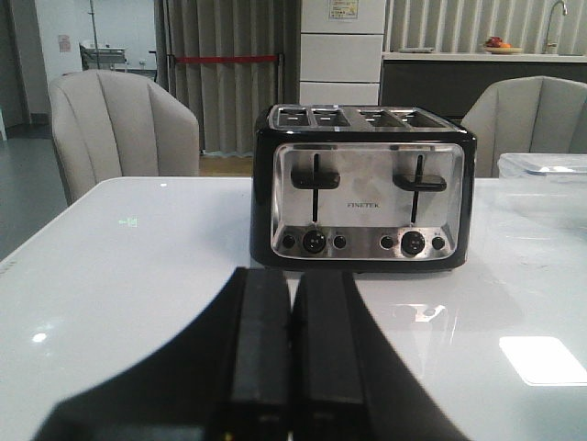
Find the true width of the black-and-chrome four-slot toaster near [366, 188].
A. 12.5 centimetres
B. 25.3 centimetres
B.
